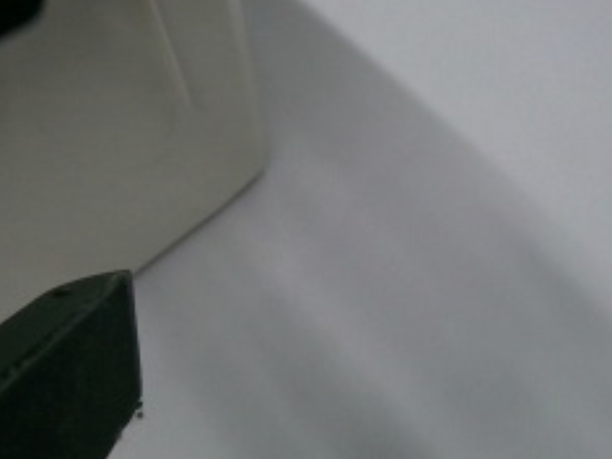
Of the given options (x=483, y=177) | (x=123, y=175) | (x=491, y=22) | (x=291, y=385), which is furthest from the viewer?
(x=491, y=22)

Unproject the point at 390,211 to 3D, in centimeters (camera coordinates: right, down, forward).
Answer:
(3.1, -0.7, 20.6)

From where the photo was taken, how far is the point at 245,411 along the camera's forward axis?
18.1cm

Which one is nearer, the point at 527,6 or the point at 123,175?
the point at 123,175

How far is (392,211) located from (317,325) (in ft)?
0.166

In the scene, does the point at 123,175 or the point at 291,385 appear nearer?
the point at 123,175

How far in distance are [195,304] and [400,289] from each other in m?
0.071

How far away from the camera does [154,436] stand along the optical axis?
18.0 centimetres

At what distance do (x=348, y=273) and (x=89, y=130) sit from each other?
0.316 feet

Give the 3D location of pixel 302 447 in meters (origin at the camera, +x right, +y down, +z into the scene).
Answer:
(-0.001, 0.069, 0.175)

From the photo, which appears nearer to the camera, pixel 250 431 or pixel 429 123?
pixel 250 431

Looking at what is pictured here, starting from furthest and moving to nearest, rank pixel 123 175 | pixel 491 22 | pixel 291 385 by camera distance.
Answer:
pixel 491 22, pixel 291 385, pixel 123 175

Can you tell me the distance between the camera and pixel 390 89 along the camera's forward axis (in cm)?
22.9

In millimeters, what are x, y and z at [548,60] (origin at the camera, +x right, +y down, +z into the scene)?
(101, -70, 229)

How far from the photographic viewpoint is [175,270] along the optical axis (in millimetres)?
203

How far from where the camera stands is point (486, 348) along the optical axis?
0.598 feet

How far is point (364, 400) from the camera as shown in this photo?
179 mm

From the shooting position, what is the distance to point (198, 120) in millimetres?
166

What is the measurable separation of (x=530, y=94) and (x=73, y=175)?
0.172 metres

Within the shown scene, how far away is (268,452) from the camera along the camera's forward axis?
175 mm

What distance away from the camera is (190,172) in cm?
17.9

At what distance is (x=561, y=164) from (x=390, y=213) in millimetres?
69

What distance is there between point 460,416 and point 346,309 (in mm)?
51
